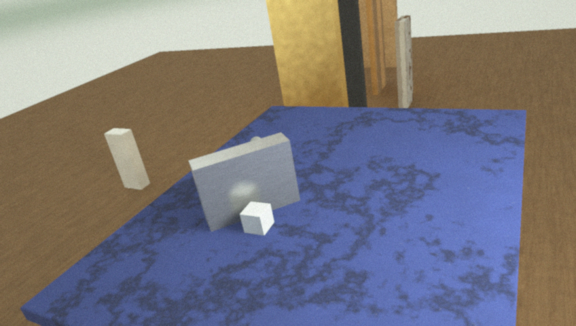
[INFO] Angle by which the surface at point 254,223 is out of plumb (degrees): 0
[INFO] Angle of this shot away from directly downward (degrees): 63
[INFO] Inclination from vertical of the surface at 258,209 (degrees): 90
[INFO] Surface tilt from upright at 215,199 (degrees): 0
